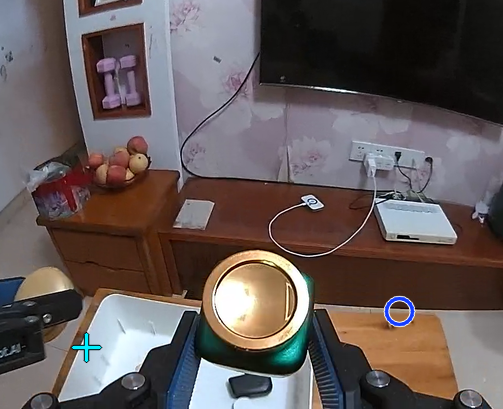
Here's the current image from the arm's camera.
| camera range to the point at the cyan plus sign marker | 1.2 ft. |
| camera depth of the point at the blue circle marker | 4.0 ft. |
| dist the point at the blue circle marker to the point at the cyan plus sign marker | 4.1 ft. |
